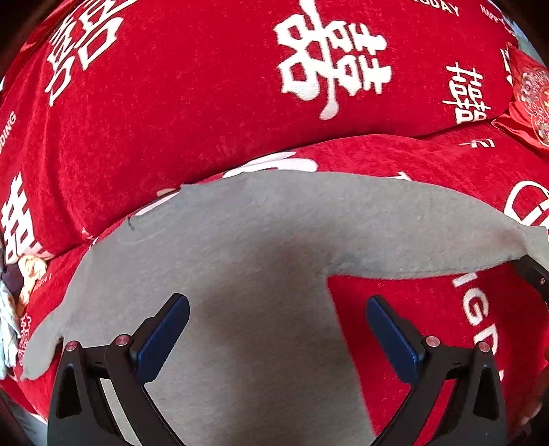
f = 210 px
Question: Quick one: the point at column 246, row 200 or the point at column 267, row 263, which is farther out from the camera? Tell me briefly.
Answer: the point at column 246, row 200

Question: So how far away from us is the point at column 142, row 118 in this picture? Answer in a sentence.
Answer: The point at column 142, row 118 sits about 22.2 cm away.

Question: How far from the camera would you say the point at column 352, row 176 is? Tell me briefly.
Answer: Looks like 23.8 cm.

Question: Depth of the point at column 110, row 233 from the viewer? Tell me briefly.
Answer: About 31.6 cm.

